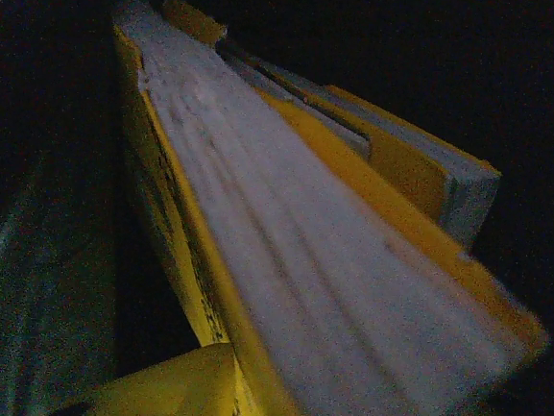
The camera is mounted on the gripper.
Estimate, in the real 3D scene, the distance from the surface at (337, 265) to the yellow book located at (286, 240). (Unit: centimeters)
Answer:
1.1
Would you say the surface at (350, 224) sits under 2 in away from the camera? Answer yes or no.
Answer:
no
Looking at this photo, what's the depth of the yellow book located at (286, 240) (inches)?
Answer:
2.8
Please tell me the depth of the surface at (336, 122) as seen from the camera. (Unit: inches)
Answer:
3.9
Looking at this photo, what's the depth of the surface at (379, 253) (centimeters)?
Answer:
6.7
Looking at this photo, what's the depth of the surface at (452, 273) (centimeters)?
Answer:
6.5
